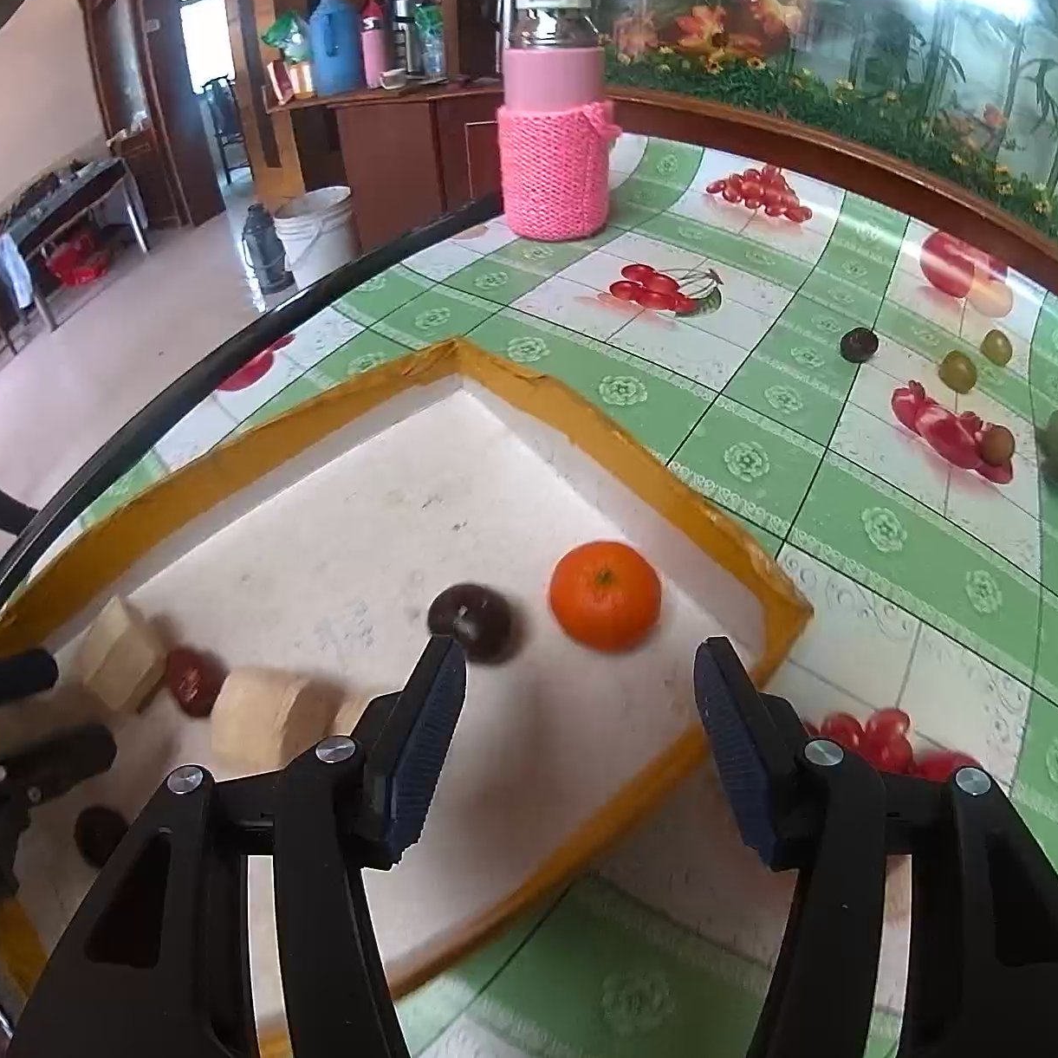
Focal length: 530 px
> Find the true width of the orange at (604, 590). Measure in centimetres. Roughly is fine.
Best guess: 3 centimetres.
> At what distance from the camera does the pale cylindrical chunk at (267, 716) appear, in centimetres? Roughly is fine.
12 centimetres from the camera.
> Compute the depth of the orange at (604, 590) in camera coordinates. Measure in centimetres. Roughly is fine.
About 15 centimetres from the camera.
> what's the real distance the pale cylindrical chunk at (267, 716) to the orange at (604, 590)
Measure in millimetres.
The distance is about 105 millimetres.
